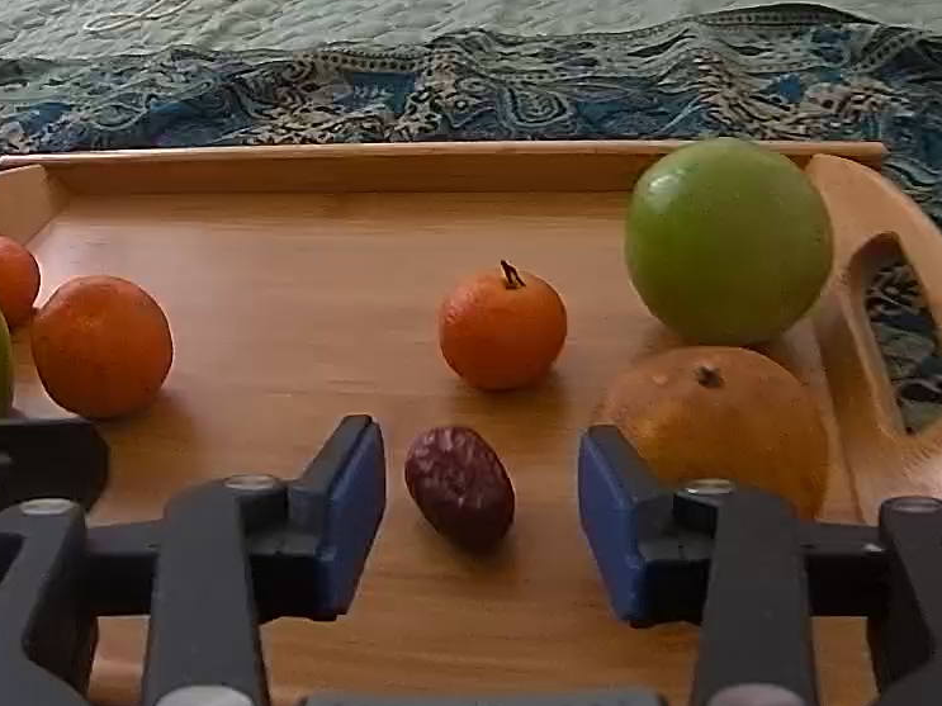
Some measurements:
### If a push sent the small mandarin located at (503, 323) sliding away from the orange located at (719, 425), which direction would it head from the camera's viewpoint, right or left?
left

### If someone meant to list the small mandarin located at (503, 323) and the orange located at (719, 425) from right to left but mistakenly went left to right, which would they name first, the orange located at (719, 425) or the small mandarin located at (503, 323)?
the small mandarin

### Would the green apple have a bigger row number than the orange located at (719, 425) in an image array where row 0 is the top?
no

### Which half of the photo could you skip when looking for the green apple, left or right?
left

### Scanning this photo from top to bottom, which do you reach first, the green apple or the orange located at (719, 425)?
the green apple

